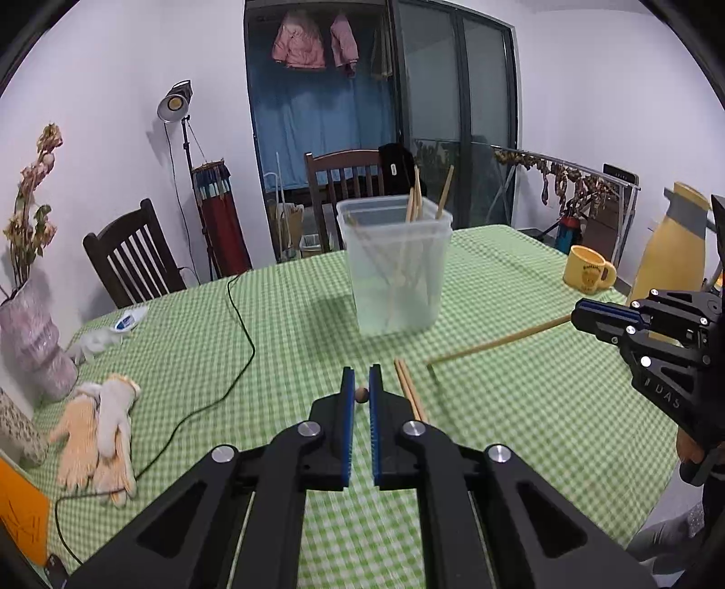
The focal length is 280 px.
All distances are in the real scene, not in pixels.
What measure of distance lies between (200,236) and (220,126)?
72.3 centimetres

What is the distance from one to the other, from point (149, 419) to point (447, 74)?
102.92 inches

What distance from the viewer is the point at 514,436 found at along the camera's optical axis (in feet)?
0.86

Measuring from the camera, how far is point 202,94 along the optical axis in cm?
111.0

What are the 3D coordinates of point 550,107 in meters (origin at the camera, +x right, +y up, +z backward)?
(1.814, 1.886, -1.644)

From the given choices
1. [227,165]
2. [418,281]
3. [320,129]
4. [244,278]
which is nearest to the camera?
[418,281]

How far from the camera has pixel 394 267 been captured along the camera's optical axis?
36.7 centimetres

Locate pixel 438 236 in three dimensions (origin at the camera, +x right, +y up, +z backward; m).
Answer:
(0.103, 0.091, -0.345)

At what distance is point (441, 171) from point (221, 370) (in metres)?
2.31

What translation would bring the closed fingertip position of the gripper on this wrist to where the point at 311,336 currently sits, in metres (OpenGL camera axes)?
(-0.075, -0.014, -0.306)

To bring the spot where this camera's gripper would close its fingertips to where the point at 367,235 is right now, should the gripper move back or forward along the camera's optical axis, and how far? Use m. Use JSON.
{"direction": "forward", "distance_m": 0.201}

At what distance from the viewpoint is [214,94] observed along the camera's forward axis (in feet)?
3.80

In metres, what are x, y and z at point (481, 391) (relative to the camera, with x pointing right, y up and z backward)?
(0.158, -0.110, -0.323)

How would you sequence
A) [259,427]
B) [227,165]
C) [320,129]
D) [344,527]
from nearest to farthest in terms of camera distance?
[344,527] < [259,427] < [227,165] < [320,129]

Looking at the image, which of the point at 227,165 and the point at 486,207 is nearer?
the point at 227,165

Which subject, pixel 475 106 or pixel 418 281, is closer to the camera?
pixel 418 281

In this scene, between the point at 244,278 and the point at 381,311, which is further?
the point at 244,278

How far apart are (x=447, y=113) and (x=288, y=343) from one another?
2.29 metres

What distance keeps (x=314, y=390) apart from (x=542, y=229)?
306.2cm

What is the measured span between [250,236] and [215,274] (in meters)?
0.36

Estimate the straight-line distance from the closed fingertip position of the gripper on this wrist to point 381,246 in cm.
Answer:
24.1

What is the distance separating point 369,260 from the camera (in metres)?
0.36

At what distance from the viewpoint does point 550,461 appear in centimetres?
22.2

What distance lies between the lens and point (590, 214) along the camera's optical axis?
1.59 meters

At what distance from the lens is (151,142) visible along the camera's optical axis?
1039mm

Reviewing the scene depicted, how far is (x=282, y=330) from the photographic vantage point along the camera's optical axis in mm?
453

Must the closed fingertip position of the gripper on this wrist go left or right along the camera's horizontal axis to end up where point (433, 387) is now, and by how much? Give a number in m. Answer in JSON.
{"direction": "right", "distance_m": 0.096}
